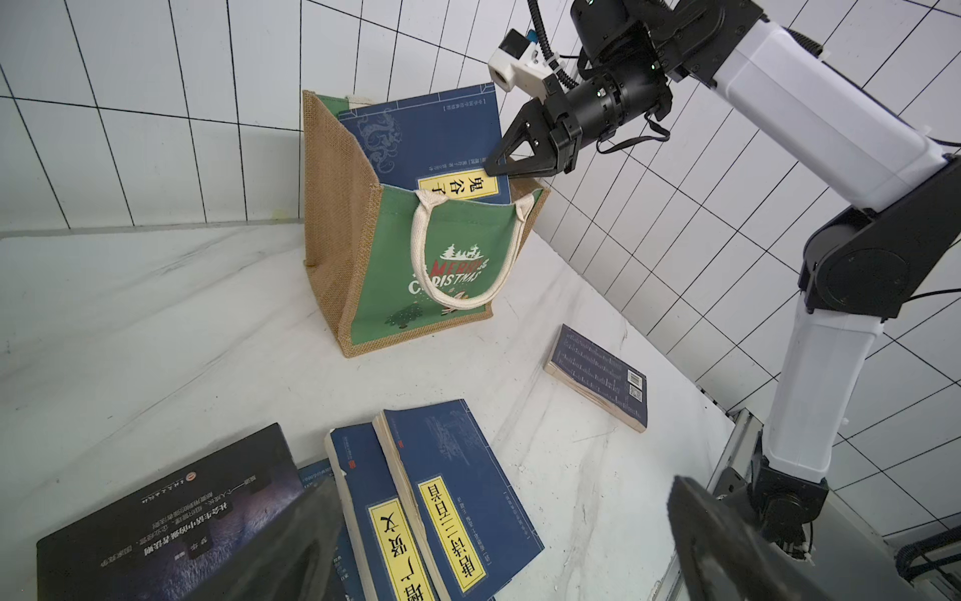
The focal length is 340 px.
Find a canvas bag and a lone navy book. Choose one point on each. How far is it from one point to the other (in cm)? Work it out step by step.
Canvas bag: pixel (468, 234), depth ≈ 39.7 cm
Lone navy book: pixel (598, 382), depth ≈ 56.2 cm
Difference across the image ≈ 28.4 cm
Depth difference = 56.2 - 39.7 = 16.5 cm
Straight-line distance = sqrt(difference across the image^2 + depth difference^2) = sqrt(28.4^2 + 16.5^2) = 32.8 cm
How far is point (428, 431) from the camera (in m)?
0.377
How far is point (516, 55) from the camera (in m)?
0.359
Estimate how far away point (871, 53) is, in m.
0.494
